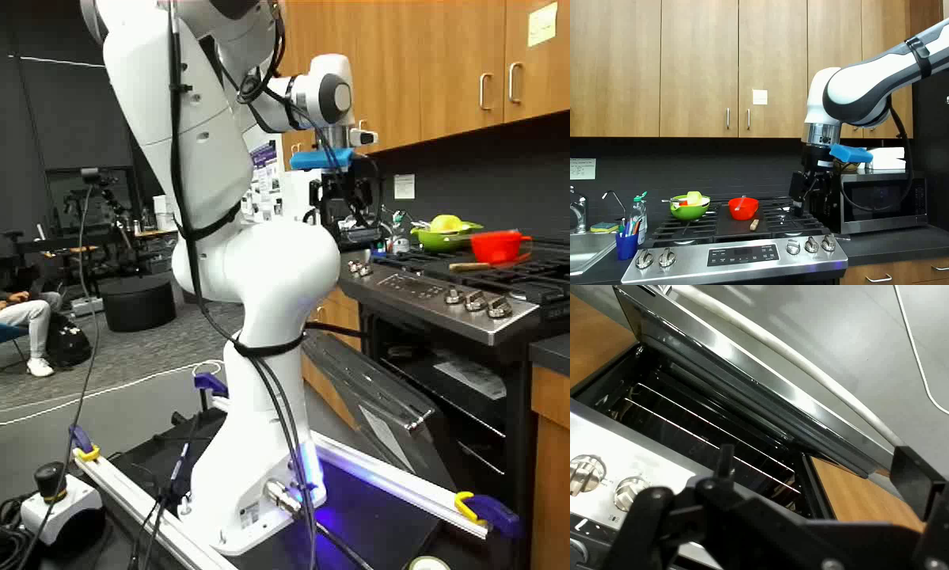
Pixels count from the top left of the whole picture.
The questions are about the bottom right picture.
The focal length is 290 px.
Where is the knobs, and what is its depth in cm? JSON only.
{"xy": [583, 473], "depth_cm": 39.3}
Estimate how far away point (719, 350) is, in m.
0.496
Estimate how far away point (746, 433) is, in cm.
75.5
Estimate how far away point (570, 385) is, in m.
0.651
